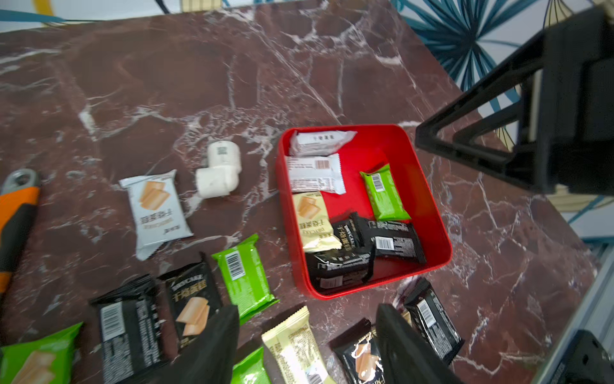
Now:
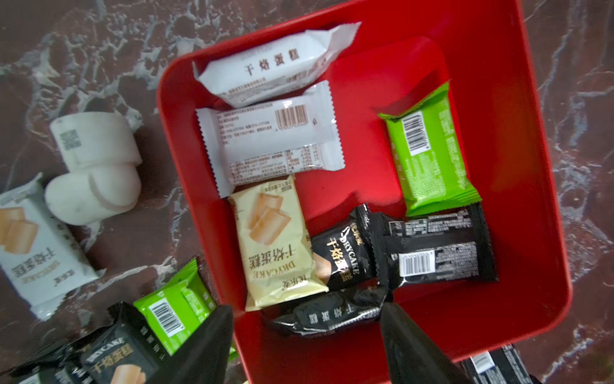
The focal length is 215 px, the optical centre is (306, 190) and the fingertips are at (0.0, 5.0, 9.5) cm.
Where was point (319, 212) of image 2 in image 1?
[333, 212]
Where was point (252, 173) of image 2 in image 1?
[301, 185]
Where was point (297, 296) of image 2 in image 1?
[324, 248]
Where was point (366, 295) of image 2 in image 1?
[362, 249]
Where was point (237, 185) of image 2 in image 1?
[291, 191]
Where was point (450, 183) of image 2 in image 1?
[395, 207]
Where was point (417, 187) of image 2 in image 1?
[380, 206]
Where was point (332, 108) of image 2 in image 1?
[339, 166]
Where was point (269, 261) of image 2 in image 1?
[310, 226]
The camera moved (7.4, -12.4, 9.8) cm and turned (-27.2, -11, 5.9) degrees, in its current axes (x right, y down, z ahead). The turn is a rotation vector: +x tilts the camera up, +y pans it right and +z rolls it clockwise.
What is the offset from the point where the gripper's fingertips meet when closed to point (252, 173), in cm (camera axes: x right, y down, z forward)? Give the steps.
Same point in image 1: (301, 185)
Lens distortion: small
Without the rotation = (301, 185) rotated by (27.2, 11, -5.9) degrees = (339, 70)
Disparity in y = 70 - 173 = -103 px
Pixels from centre = 70 - 190 = -120 px
Depth = (focal length * move down - pixels from centre * move ahead) / disparity = (215 * (-12.4) - (-120) * 9.8) / (-103) = (-2666 - (-1176)) / (-103) = -1490 / (-103) = 14.5 cm
Right of the camera = (x - centre x) * depth / focal length = (252 - 306) * 14.5 / 215 = -3.6 cm
Down from the camera = (y - centre y) * depth / focal length = (173 - 190) * 14.5 / 215 = -1.1 cm
From the fingertips = (right, down, depth) - fingertips = (-3.6, -1.1, 14.5) - (0.0, 5.0, 9.5) = (-3.6, -6.1, 5.0) cm
Between the fingers? no
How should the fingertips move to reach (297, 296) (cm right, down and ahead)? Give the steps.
Same point in image 1: (324, 248)
Lens distortion: small
Without the rotation = (324, 248) rotated by (27.2, 11, -5.9) degrees = (368, 139)
Disparity in y = 139 - 296 = -157 px
Pixels from centre = 139 - 190 = -51 px
Depth = (focal length * move down - pixels from centre * move ahead) / disparity = (215 * (-12.4) - (-51) * 9.8) / (-157) = (-2666 - (-499.8)) / (-157) = -2166.2 / (-157) = 13.8 cm
Right of the camera ≈ -0.6 cm
Down from the camera ≈ 6.4 cm
From the fingertips = (right, down, depth) - fingertips = (-0.6, 6.4, 13.8) - (0.0, 5.0, 9.5) = (-0.6, 1.4, 4.3) cm
Between the fingers? no
